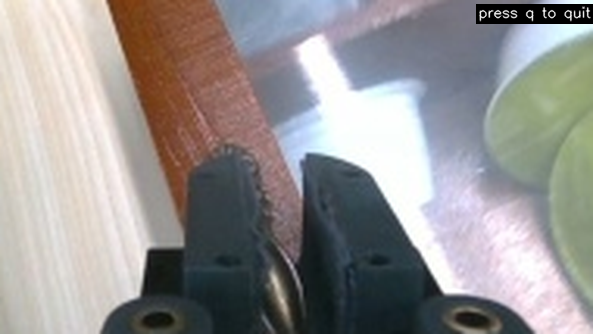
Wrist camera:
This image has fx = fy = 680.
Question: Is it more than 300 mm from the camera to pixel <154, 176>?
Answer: No

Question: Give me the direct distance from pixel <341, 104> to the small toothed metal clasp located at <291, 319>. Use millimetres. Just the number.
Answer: 73

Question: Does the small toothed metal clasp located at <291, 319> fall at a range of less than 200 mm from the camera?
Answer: Yes

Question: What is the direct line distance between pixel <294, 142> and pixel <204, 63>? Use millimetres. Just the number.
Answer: 28

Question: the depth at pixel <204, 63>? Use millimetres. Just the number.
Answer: 160

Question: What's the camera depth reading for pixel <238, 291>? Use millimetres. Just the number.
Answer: 79

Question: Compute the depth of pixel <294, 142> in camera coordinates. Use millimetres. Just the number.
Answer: 161

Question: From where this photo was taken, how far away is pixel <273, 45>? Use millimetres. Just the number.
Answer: 170

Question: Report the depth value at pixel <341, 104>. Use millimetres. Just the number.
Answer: 165

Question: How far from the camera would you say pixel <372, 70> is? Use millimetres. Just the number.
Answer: 167

